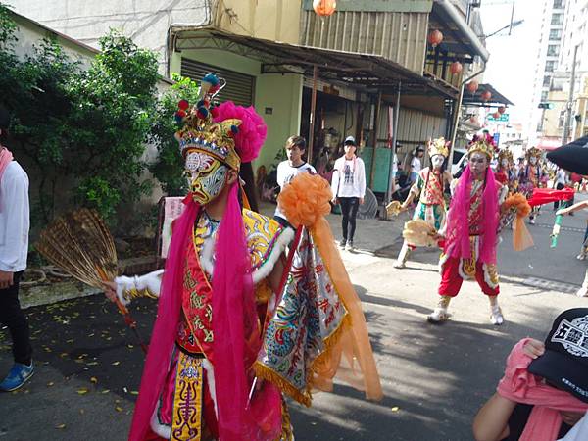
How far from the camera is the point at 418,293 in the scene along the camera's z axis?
6.61 metres

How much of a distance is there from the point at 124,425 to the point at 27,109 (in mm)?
3853

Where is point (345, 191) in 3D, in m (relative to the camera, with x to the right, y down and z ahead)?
(0.90, -0.50, 8.73)

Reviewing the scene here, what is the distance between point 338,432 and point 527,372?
2162 millimetres

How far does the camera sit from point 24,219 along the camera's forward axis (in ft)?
10.5

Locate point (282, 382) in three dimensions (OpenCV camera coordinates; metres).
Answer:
(-0.05, 0.66, 2.04)

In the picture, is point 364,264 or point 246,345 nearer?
point 246,345

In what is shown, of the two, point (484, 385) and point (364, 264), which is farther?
point (364, 264)

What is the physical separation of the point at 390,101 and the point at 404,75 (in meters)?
4.99

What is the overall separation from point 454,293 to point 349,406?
2.34m

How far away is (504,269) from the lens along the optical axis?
8.42 meters

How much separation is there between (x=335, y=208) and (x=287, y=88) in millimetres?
3214

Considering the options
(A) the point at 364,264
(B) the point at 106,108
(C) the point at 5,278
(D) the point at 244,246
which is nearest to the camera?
(D) the point at 244,246

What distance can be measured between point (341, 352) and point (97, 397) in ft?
7.15

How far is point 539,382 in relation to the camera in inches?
55.1

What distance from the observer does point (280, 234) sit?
7.21 feet

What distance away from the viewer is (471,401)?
151 inches

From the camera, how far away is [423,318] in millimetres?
5637

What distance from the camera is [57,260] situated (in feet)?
8.20

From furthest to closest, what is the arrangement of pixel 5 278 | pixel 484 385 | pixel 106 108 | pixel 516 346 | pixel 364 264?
pixel 364 264 → pixel 106 108 → pixel 484 385 → pixel 5 278 → pixel 516 346

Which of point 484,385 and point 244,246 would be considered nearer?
point 244,246

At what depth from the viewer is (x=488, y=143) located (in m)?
5.66

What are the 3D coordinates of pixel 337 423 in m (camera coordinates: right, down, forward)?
(0.30, 1.39, 3.40)
